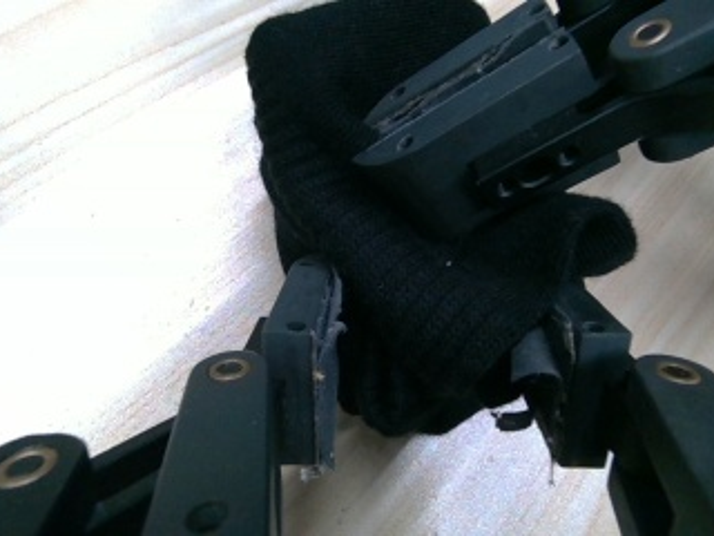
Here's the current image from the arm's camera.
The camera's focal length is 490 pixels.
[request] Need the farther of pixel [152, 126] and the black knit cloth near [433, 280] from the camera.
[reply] Pixel [152, 126]
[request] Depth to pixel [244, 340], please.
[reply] 11.1 cm
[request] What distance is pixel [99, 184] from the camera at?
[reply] 11.5 cm
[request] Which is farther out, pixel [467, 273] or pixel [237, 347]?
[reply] Pixel [237, 347]
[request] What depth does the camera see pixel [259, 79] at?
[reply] 9.1 cm
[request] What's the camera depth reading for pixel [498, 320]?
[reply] 7.3 cm
